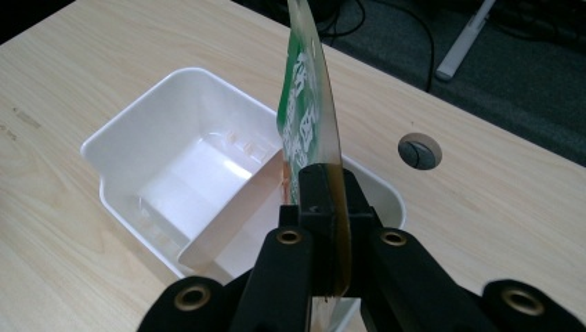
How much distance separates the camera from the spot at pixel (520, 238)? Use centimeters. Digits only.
29.5

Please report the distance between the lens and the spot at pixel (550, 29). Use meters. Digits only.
1.451

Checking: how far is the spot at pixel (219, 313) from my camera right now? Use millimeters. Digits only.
54

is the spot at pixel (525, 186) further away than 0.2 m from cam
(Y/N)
Y

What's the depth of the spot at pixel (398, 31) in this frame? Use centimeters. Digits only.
144.6

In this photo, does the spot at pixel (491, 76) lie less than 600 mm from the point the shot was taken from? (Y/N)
N

